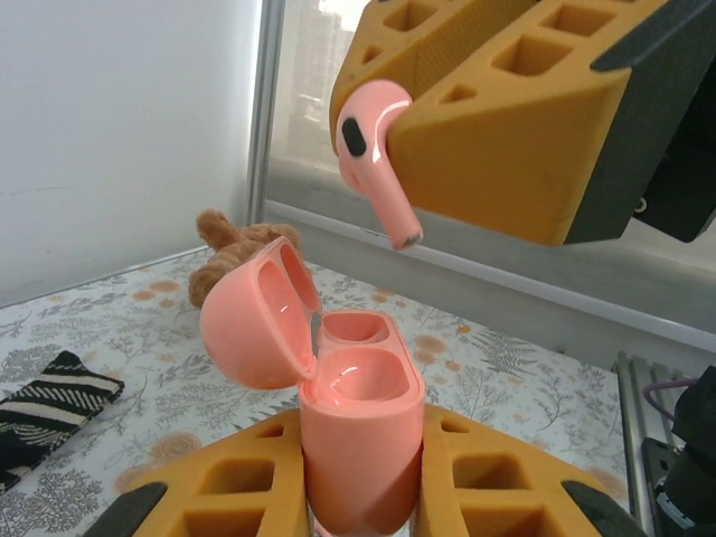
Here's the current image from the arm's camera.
(1) Find the depth of the salmon-pink charging case at (360, 436).
Solution: Roughly 6.4 cm.
(2) Need the closer of the earbud at (374, 158) and the surface at (41, 253) to the camera.
Solution: The earbud at (374, 158).
(3) How much distance separates the camera from the surface at (703, 319)?
Solution: Roughly 68.0 cm.
(4) Less than 5.3 cm between the lens and the surface at (312, 397)? Answer yes or no.
Solution: No.
